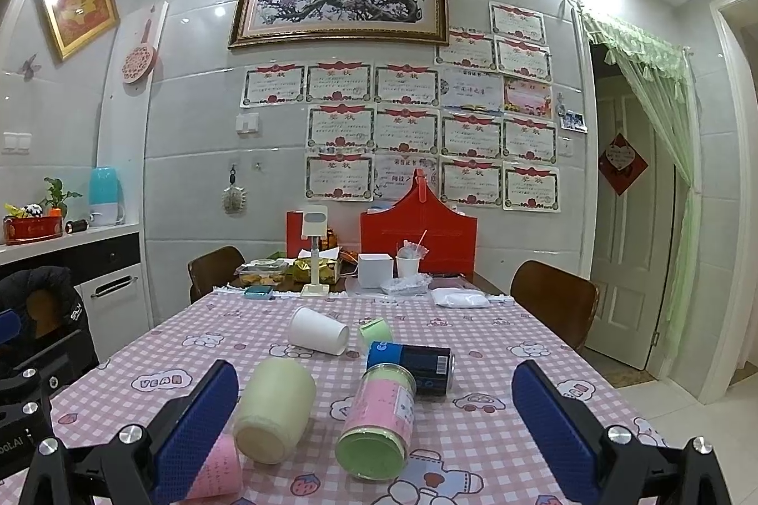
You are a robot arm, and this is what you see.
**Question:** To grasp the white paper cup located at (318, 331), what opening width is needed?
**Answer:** 6.6 cm.

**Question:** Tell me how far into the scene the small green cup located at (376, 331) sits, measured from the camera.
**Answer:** 54.6 cm.

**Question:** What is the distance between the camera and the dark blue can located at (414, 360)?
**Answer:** 42.7 cm.

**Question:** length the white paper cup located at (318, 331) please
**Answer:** 10.2 cm.

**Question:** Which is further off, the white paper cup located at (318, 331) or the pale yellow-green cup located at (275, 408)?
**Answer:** The white paper cup.

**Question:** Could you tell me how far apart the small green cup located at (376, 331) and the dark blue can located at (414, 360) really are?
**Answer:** 12.9 cm.

